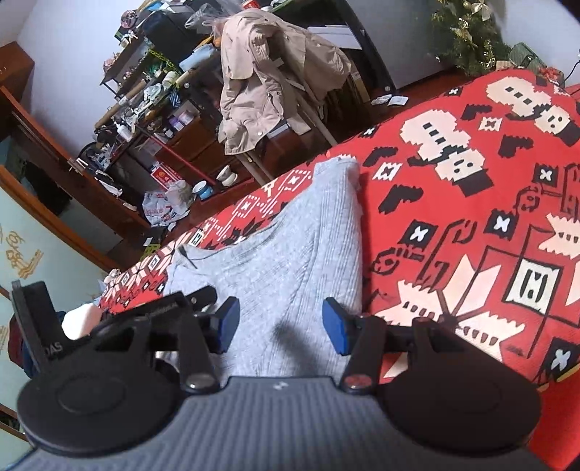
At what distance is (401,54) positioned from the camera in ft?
3.453

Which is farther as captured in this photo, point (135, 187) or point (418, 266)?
point (135, 187)

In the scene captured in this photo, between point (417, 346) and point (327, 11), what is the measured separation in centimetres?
152.9

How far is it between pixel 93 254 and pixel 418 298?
212.1cm

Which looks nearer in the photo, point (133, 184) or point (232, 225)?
point (232, 225)

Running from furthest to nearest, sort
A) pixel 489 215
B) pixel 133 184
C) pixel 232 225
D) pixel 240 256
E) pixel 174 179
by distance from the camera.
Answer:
pixel 133 184
pixel 174 179
pixel 232 225
pixel 240 256
pixel 489 215

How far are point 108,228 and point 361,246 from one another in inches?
132.33

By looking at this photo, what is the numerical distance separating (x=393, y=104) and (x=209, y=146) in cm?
118.5

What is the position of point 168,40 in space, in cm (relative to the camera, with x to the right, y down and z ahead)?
(-64.3, -114.4, 115.4)

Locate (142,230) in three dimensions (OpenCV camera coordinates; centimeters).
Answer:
(-124.8, -7.0, 224.5)

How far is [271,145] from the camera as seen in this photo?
5.719 feet

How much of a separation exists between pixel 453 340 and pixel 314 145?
1466mm

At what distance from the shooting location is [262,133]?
0.892 meters

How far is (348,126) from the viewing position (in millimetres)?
1307

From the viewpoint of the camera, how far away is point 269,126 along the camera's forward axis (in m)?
0.877

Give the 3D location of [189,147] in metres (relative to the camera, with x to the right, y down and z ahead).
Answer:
(-0.622, -0.626, 1.716)

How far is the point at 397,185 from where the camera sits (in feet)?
0.761

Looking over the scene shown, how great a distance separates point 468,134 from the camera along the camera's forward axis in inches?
8.06

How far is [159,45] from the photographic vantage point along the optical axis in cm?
116.8

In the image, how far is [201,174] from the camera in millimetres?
1729

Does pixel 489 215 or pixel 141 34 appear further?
pixel 141 34

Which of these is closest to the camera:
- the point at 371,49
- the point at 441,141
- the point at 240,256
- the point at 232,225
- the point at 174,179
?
the point at 441,141

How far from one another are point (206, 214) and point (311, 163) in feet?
4.990
